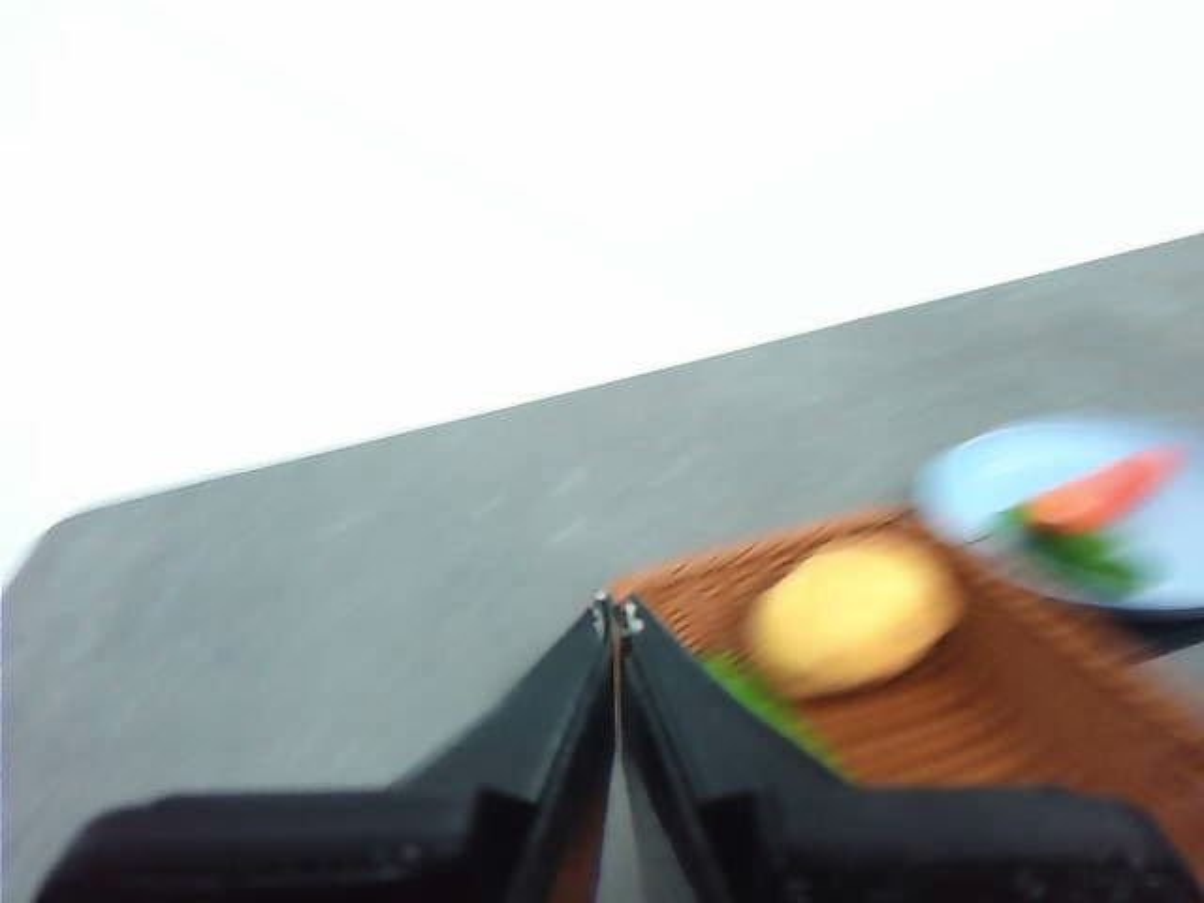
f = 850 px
<question>Does a 0.1 m opening suffice to grasp the yellow-brown potato at (853, 614) across its width? Format: JSON</question>
<answer>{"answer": true}</answer>
<question>What depth would a depth sensor at the camera report for the carrot at (1099, 491)? [m] Format: JSON</question>
<answer>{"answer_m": 0.51}</answer>
<question>What's the depth of the brown wicker basket at (979, 697) in this frame? [m] Format: JSON</question>
<answer>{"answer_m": 0.39}</answer>
<question>Give me the depth of the yellow-brown potato at (853, 614). [m] Format: JSON</question>
<answer>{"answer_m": 0.38}</answer>
